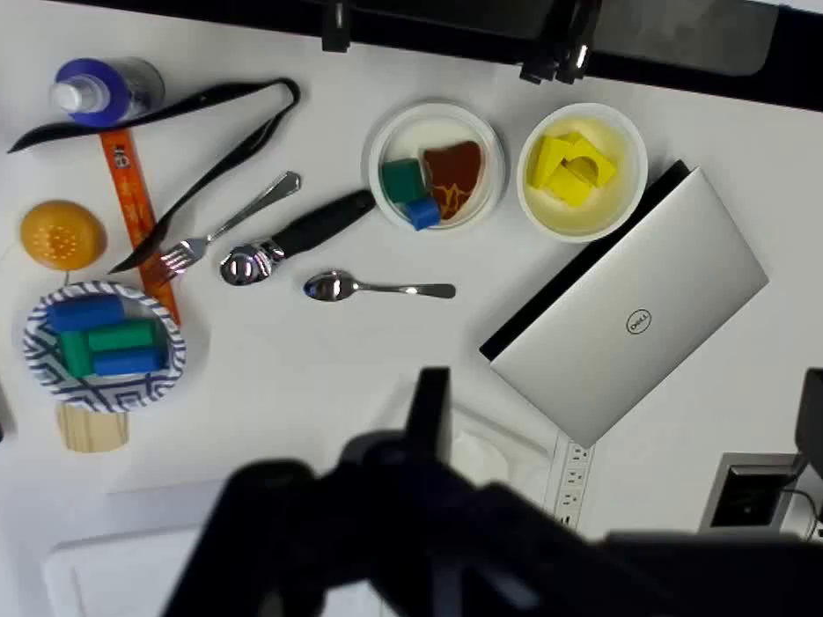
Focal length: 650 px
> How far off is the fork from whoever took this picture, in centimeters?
About 68.9 centimeters.
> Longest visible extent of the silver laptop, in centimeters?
around 34.0 centimeters
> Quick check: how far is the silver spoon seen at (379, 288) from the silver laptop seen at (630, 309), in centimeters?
Somewhere around 31.1 centimeters.
